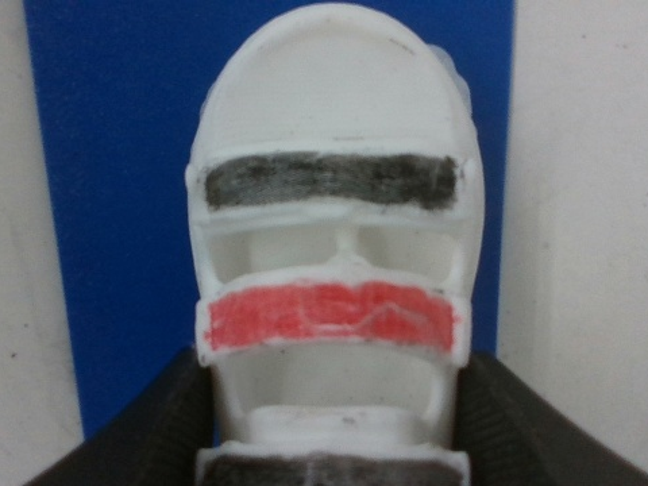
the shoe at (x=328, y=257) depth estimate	99 millimeters
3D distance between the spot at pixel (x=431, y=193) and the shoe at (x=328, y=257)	20 millimeters
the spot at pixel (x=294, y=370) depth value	96 millimeters
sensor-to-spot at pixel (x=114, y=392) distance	133 millimeters
